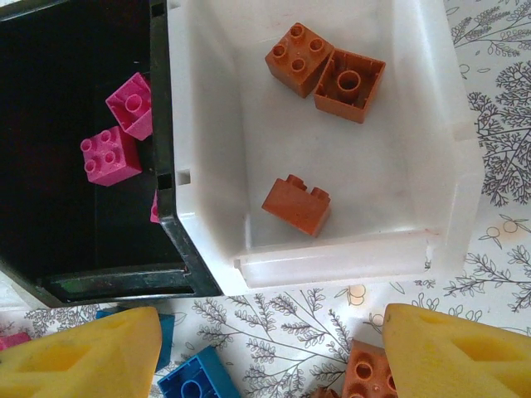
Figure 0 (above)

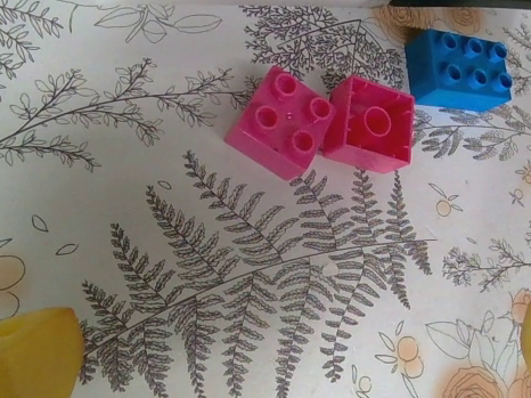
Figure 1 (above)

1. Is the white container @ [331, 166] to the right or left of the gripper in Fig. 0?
right
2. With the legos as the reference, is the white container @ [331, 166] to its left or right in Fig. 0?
right
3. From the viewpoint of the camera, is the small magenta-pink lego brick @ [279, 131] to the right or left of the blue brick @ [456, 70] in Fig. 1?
left
